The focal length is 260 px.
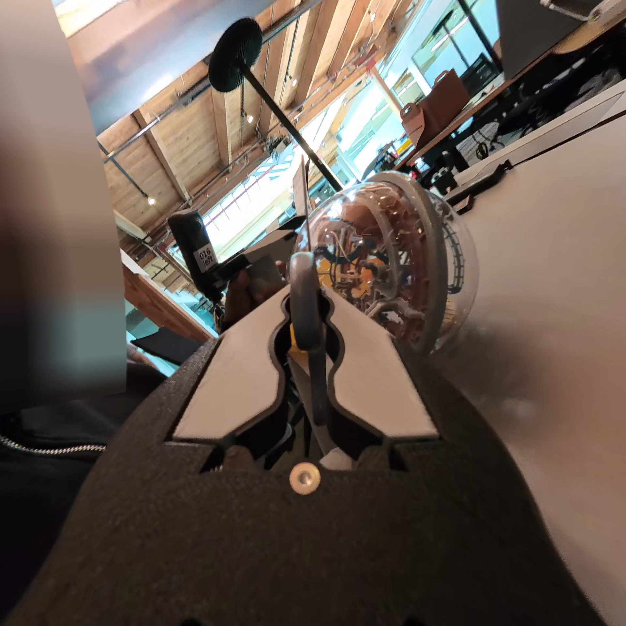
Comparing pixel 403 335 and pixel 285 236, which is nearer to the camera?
pixel 403 335

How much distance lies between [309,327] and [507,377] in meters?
0.189

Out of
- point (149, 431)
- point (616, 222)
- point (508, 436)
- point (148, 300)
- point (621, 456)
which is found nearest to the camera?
point (149, 431)

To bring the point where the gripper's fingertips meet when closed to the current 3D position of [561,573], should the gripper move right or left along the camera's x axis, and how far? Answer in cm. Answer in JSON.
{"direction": "right", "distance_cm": 4.1}

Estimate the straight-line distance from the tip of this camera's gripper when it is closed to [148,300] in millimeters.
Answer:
1974

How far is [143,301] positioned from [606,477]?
6.881 feet

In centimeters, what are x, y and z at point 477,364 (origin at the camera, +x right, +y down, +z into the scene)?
(15.0, 4.7, 24.0)

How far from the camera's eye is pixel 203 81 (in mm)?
3205

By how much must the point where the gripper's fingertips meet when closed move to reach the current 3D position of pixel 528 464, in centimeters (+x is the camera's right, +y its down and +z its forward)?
(13.0, 10.6, 0.7)

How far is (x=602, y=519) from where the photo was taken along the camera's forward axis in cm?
12.4

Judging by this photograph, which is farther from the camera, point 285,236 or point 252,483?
point 285,236

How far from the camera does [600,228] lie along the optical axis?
10.01 inches

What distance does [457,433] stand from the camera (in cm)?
6.5

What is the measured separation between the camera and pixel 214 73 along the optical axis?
150.4 cm

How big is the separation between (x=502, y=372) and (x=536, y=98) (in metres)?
2.102

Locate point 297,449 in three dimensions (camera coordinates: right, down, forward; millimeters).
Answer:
(-29, 253, 488)

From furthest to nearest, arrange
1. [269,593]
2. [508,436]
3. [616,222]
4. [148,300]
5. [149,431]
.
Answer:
1. [148,300]
2. [616,222]
3. [508,436]
4. [149,431]
5. [269,593]

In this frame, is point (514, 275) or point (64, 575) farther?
point (514, 275)

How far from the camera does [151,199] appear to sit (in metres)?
4.722

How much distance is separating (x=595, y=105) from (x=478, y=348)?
1.882ft

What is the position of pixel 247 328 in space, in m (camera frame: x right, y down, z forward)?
(-0.025, 0.006, 0.101)

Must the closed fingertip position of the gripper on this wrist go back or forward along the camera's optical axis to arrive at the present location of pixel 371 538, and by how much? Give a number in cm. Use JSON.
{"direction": "back", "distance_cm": 10.8}

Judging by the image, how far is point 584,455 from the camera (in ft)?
0.473

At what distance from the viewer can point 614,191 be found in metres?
0.278

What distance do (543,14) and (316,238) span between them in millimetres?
479

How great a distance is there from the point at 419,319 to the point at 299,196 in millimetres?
1537

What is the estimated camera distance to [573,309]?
0.213 meters
